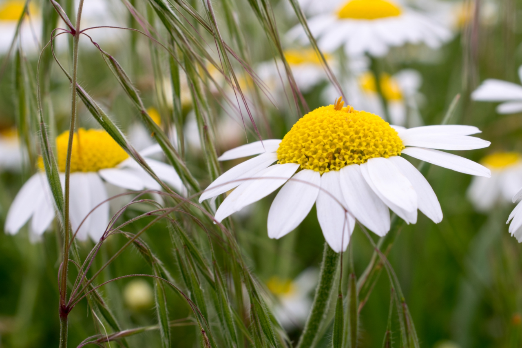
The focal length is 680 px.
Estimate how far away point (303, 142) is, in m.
0.073
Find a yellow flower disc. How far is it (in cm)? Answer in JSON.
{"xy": [337, 139], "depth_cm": 7.3}
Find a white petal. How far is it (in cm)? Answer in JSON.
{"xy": [447, 161], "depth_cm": 7.1}
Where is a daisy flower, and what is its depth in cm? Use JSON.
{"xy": [343, 173], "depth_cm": 6.9}
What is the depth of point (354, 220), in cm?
6.4
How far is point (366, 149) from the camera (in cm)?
7.2
